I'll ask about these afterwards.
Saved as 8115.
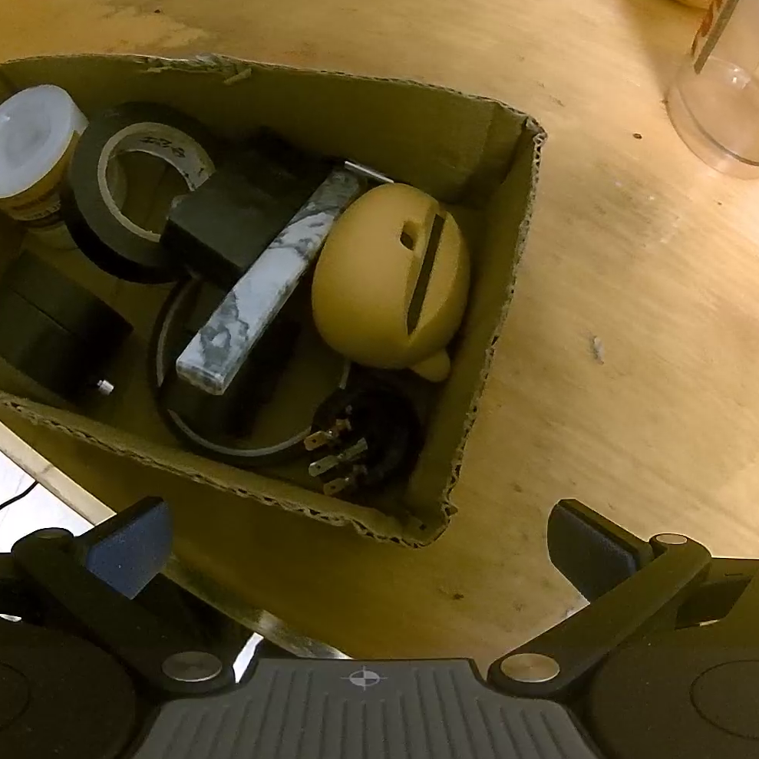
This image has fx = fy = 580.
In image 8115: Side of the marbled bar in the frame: left.
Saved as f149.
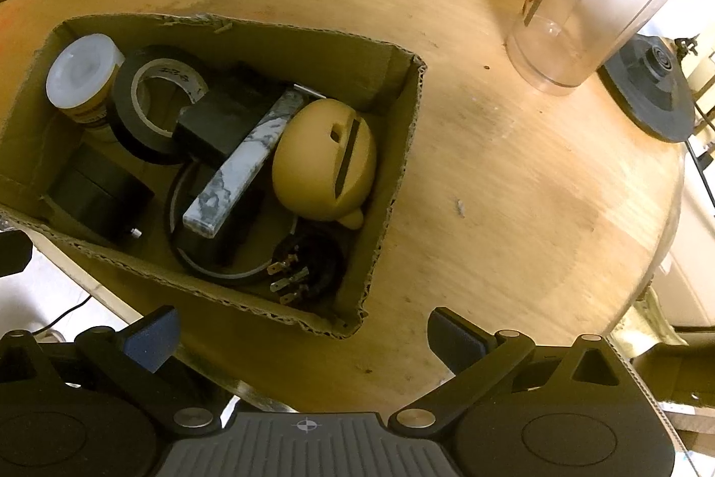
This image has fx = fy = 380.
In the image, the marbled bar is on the left.
